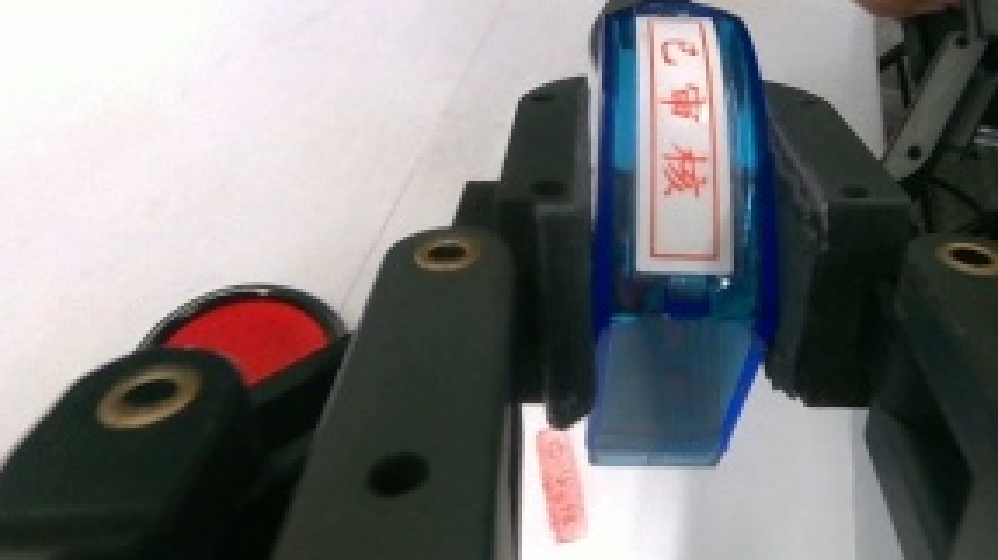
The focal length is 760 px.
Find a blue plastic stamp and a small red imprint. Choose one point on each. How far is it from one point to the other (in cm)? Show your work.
Blue plastic stamp: pixel (683, 182), depth ≈ 9.7 cm
Small red imprint: pixel (558, 453), depth ≈ 24.0 cm
Gap in the image plane ≈ 8.4 cm
Depth gap = 24.0 − 9.7 = 14.3 cm
Distance = √(gap in the image plane² + depth gap²) = √(8.4² + 14.3²) = 16.6 cm
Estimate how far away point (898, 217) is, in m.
0.084
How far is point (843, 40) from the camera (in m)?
0.404
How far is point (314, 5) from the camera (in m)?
0.381
